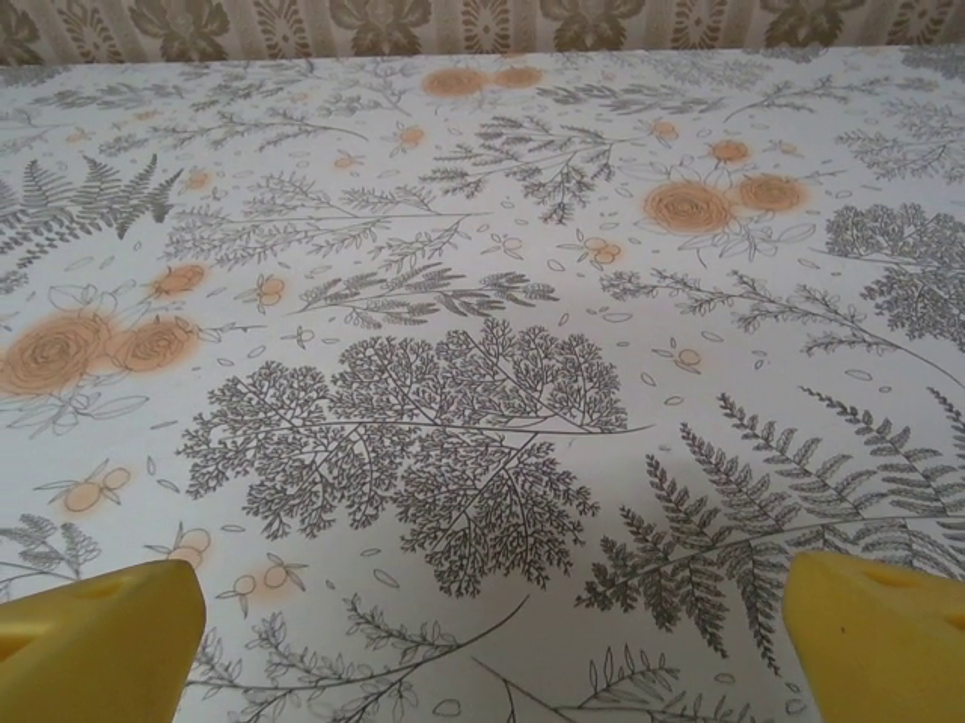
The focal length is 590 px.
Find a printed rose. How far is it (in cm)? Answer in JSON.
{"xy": [685, 207], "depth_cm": 27.7}
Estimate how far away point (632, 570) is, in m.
0.17
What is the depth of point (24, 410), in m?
0.22
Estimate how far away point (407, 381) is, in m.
0.22
